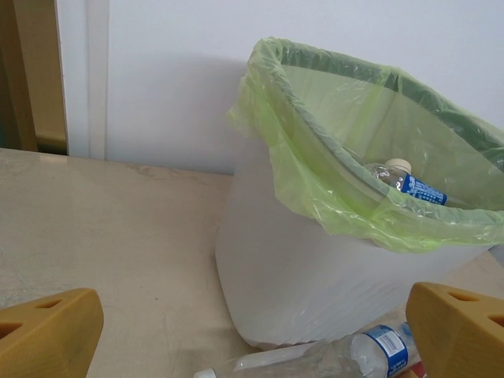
<question>Splitting the photo down the middle, which half would be safe to throw away if the part of the light green bag located at (331, 113) is needed, right or left?</question>
<answer>left</answer>
<question>Should a planner that only sees the left half of the picture be able to grasp the white cap located at (402, 161)?</question>
<answer>no</answer>
